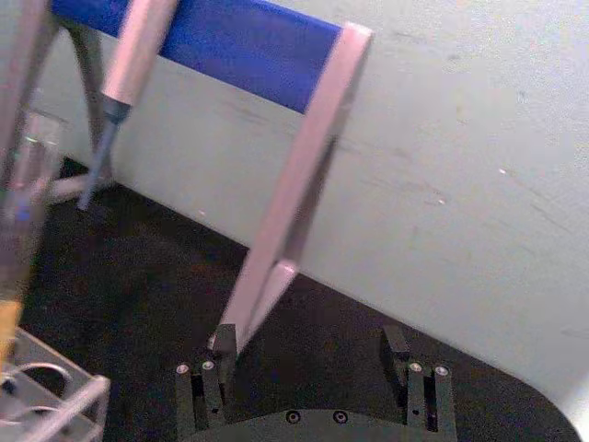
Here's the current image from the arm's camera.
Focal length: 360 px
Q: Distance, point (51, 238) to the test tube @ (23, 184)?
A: 24.0 cm.
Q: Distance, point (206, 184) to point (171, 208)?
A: 6.9 cm.
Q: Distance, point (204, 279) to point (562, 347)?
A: 39.7 cm.
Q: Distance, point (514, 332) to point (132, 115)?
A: 53.2 cm.
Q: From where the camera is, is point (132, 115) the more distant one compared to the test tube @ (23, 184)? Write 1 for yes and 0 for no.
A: 1
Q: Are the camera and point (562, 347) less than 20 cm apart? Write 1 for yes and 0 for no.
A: 0
